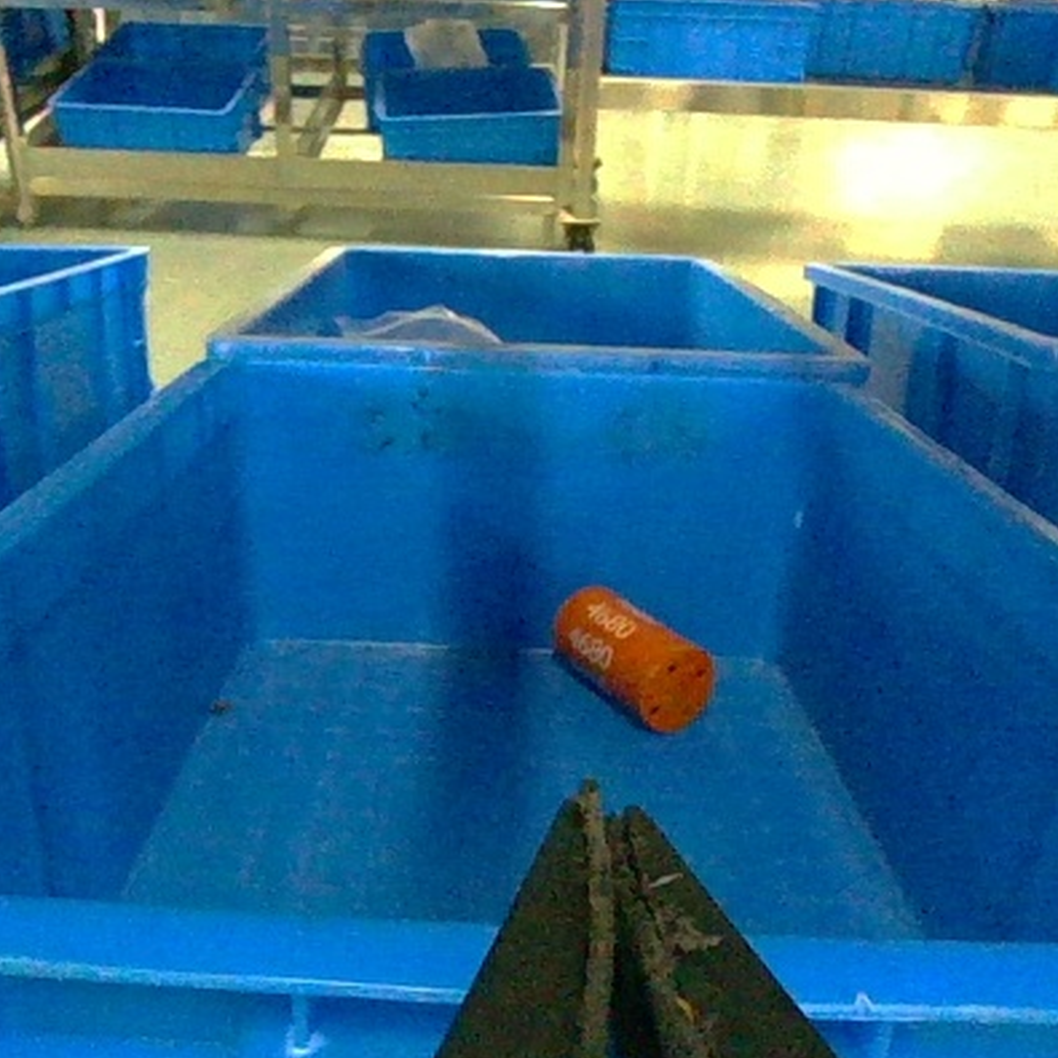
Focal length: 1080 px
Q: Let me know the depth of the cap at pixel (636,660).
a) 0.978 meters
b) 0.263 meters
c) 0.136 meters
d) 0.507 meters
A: d) 0.507 meters
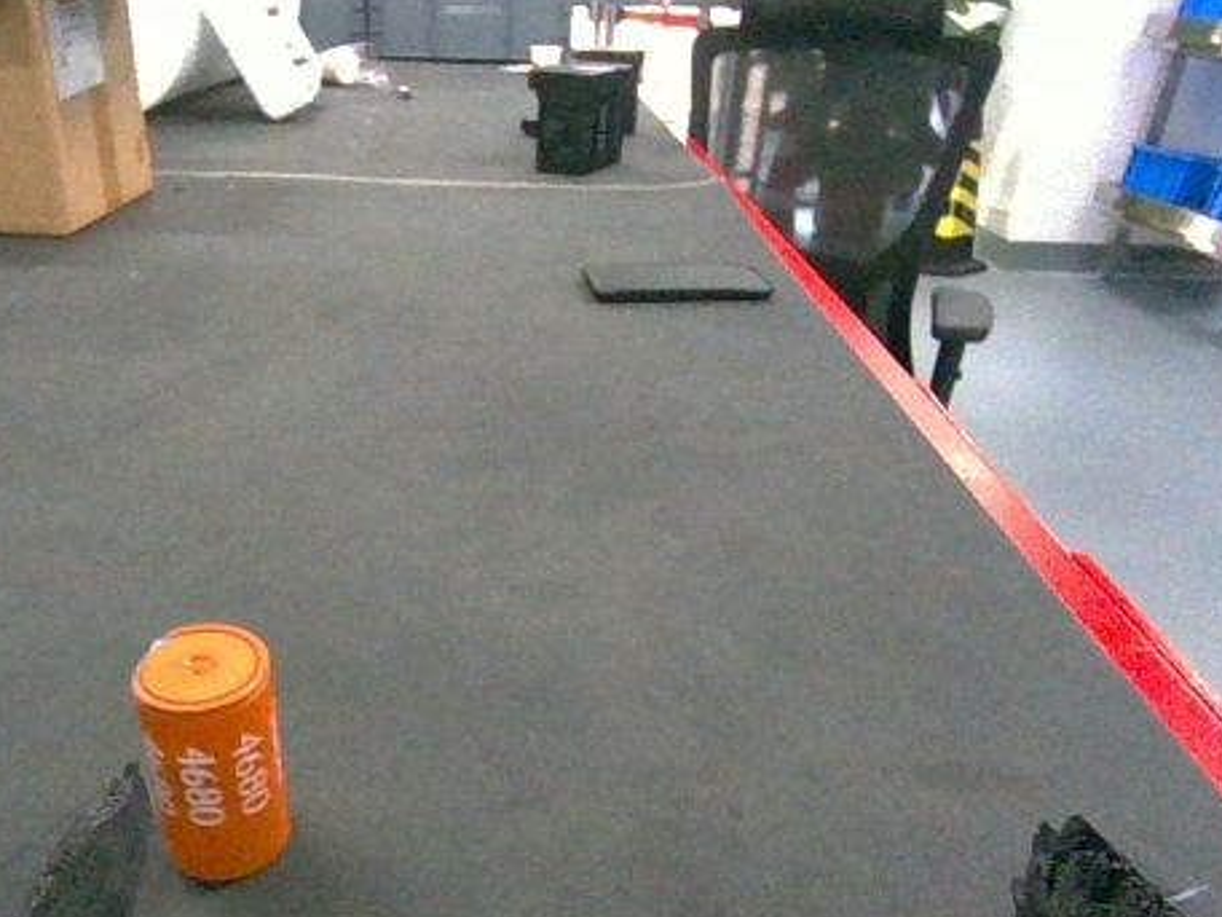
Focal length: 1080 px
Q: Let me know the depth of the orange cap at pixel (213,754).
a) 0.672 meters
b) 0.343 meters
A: b) 0.343 meters
